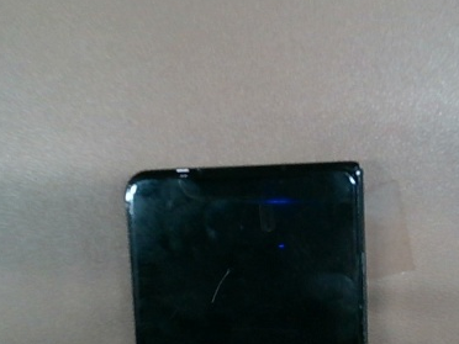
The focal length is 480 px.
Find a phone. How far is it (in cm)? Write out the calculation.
Position in the image: (248, 254)
Endpoints: (138, 340), (366, 334)
Size in pixels = sqrt((366 - 138)^2 + (340 - 334)^2) = 228 px
Physical size: about 6.9 cm
Distance from the camera = focal length * physical size / size in pixels = 480 * 6.9 / 228 = 14.5 cm
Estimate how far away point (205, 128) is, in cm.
14.7
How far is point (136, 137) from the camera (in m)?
0.147
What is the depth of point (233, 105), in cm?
14.6
